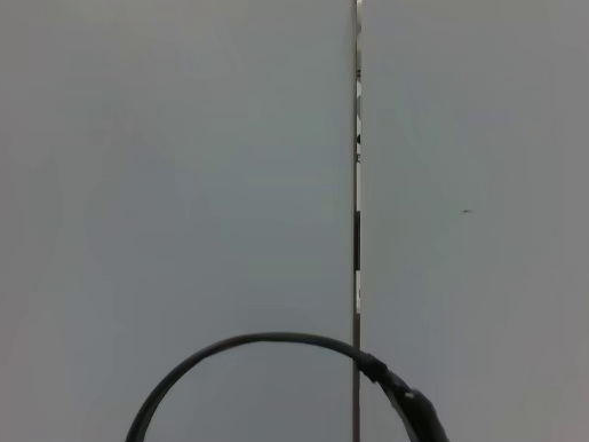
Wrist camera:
1. What distance separates pixel 283,408 from the camera?
about 49.5cm
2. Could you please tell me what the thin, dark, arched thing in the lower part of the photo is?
It looks like a cable or a thin hose, with a thicker section towards its right end.
3. What is the distance between the point near 287,388 and the point near 150,133, measured point to point?
about 21.1cm
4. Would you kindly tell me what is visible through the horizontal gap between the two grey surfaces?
The gap is actually vertical, and only indistinct light and dark patches can be seen through it.
5. what is distance of the point near 287,388 to the camera
about 49.5cm
6. Judging from the image, how far is pixel 439,283 from pixel 283,408?
about 14.1cm
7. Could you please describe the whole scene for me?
The view is mostly filled by plain, smooth grey surfaces, split by a narrow vertical gap with light and dark patches showing through it. A dark, curved, cable-like object arches across the bottom, and there is a tiny dark mark on the right-hand surface.
